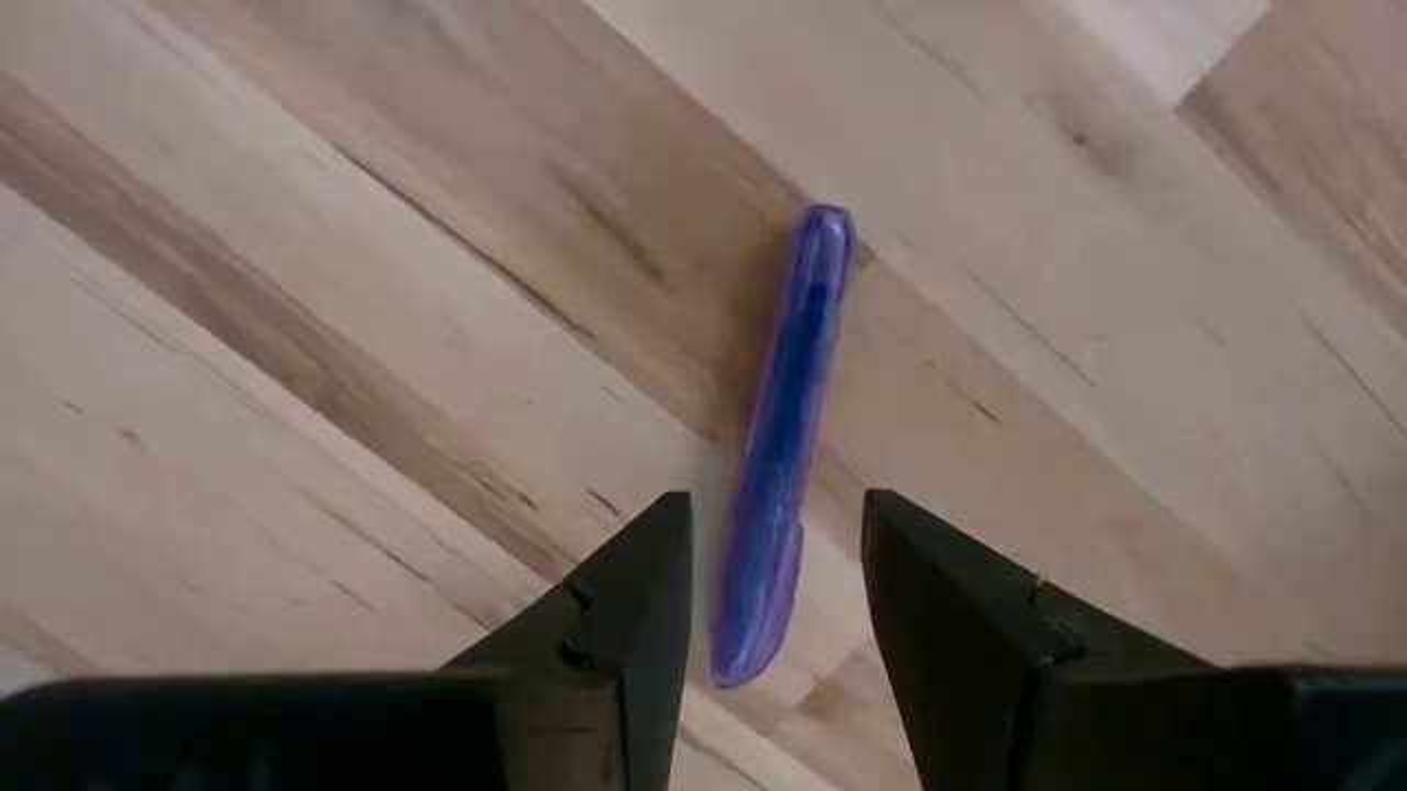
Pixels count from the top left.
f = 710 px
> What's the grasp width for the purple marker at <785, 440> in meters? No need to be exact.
0.01 m
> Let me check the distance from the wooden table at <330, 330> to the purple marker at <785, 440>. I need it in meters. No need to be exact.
0.09 m
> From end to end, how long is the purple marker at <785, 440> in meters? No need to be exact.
0.09 m
